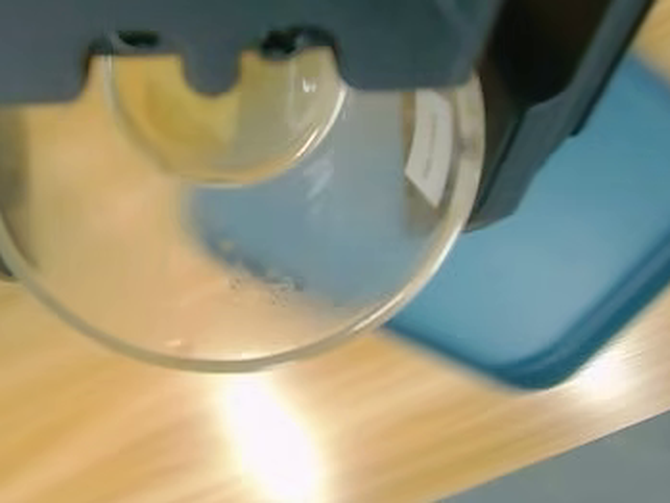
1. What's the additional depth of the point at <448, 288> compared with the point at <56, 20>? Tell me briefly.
Estimated 25.9cm.
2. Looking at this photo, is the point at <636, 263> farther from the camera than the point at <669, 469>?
nope
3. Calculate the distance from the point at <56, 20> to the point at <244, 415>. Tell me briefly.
It's about 30.4cm.
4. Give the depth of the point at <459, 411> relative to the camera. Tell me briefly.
Looks like 35.5cm.
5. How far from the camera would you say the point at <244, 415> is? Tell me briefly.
32.7cm.
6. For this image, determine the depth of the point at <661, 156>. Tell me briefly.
Somewhere near 28.8cm.
